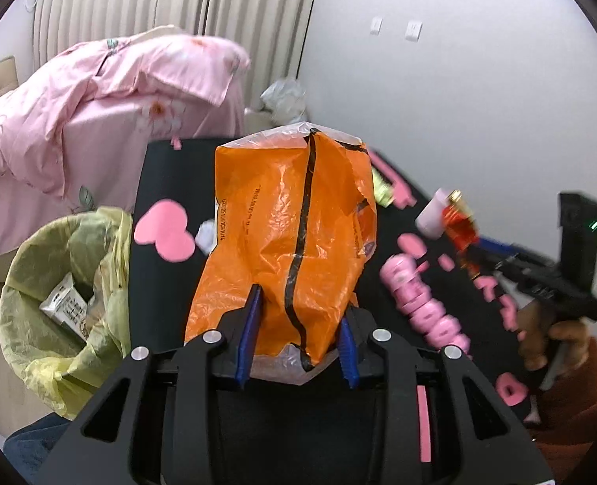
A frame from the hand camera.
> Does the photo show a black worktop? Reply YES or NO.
YES
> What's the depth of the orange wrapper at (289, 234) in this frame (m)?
0.117 m
